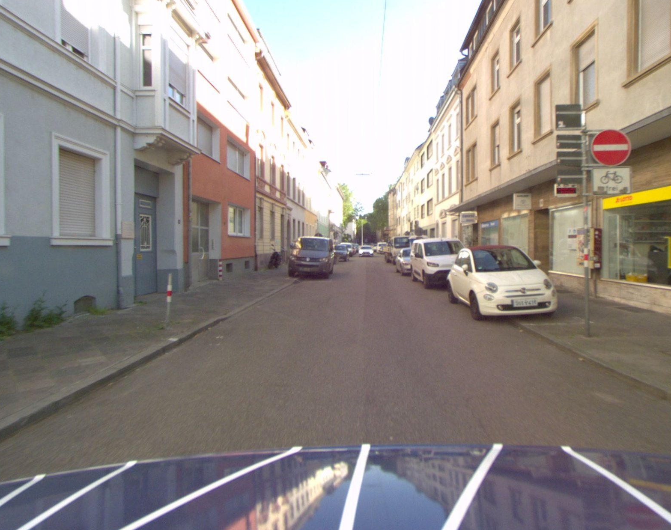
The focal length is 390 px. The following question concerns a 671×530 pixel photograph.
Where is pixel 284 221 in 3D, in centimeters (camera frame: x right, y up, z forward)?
(-342, 314, 2797)

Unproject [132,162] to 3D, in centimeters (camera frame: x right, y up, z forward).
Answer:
(-494, 253, 997)

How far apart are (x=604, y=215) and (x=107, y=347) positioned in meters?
10.9

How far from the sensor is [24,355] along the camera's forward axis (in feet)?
20.1

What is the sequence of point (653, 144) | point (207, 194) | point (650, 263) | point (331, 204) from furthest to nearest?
1. point (331, 204)
2. point (207, 194)
3. point (650, 263)
4. point (653, 144)

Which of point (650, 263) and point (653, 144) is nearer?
point (653, 144)

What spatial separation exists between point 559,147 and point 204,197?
1147cm

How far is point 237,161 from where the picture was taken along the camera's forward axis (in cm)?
1825

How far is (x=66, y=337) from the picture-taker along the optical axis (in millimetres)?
7198

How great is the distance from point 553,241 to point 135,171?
13415 millimetres

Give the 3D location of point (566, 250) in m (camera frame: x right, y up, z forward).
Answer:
(7.17, 0.46, 11.42)

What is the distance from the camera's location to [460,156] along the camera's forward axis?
24.4 metres

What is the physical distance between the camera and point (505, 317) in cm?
713

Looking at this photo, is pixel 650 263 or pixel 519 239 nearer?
pixel 650 263

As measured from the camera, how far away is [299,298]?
12.4 metres

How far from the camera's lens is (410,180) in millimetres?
54436

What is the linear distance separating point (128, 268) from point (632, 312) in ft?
37.9

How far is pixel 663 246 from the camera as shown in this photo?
8.99 m

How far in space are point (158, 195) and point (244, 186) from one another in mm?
6728

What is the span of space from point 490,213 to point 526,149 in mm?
4792

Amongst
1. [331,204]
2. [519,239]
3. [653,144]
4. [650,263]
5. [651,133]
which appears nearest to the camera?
[651,133]

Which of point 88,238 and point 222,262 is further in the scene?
point 222,262

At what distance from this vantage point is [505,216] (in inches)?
643
